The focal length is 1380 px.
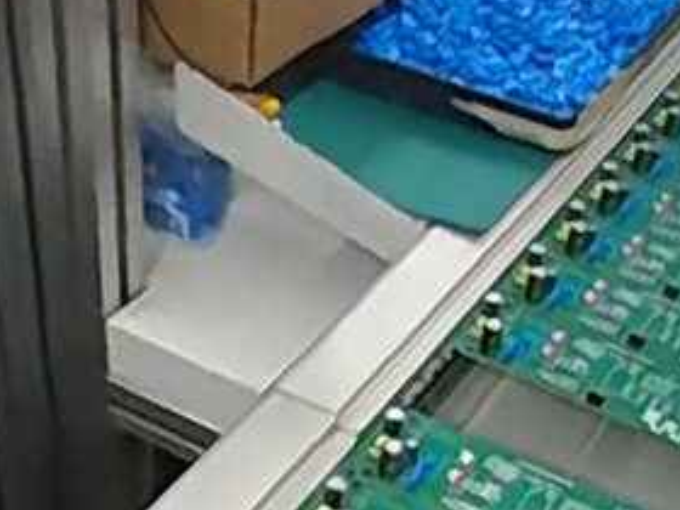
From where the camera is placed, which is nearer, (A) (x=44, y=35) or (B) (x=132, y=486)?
(A) (x=44, y=35)

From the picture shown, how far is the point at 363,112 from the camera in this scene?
79.2 cm

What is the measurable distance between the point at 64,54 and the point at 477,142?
0.232 m

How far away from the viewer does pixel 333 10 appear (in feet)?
2.590

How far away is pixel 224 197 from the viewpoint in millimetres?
909

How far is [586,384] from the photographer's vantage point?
636 mm

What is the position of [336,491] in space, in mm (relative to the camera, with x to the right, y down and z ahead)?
(-1, 96, 557)

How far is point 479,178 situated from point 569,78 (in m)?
0.104

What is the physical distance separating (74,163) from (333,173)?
153 millimetres

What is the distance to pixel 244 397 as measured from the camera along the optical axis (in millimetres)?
791

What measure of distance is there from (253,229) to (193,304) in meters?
0.091

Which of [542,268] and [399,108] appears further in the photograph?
[399,108]

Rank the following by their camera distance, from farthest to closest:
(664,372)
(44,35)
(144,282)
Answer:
(144,282)
(44,35)
(664,372)

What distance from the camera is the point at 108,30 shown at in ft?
2.391

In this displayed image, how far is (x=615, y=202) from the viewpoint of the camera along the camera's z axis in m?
0.750

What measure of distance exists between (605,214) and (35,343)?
0.392 meters

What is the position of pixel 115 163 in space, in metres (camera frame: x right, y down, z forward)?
(-0.125, -0.051, 0.773)

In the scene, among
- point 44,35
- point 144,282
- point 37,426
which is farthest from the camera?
point 37,426

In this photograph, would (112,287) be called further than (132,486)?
No

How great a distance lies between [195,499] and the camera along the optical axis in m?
0.558

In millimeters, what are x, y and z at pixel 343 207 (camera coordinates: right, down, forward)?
(2, -25, 741)

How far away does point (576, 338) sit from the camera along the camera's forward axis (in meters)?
0.658

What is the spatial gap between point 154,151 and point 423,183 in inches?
8.51
